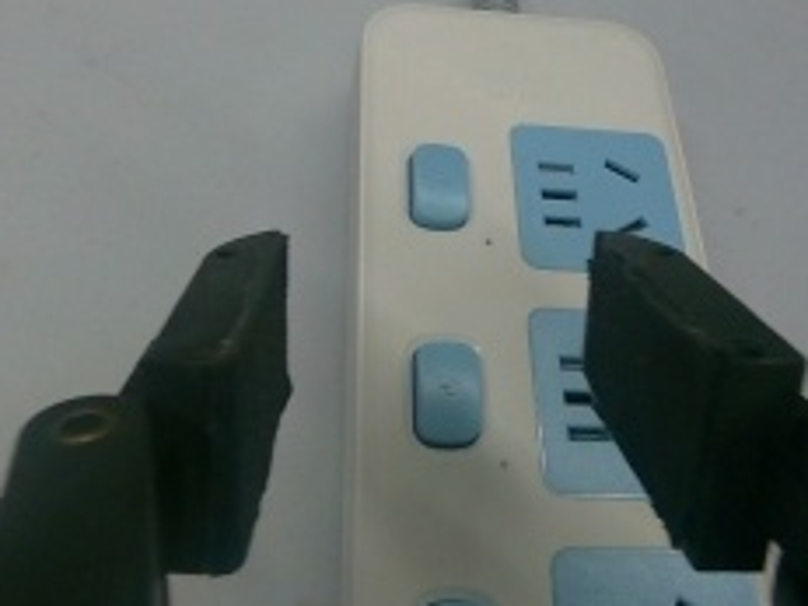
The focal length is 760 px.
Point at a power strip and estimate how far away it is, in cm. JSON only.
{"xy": [515, 572], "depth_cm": 12.0}
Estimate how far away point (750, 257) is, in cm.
19.0
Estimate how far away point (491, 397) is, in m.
0.133
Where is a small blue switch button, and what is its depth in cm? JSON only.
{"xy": [438, 162], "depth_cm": 15.3}
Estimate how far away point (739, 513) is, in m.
0.074
